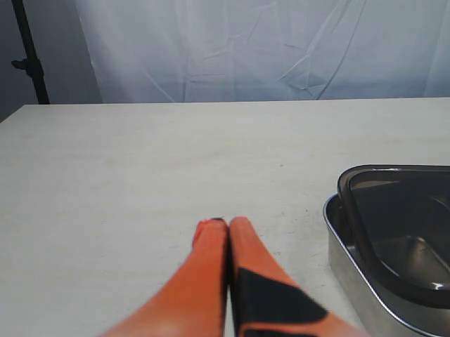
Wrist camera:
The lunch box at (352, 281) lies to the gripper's right.
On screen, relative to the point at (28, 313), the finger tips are higher.
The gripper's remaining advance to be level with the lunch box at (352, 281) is 12.6 cm.
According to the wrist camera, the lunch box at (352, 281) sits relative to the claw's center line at 12.3 cm down.
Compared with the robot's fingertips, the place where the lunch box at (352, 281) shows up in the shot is lower.
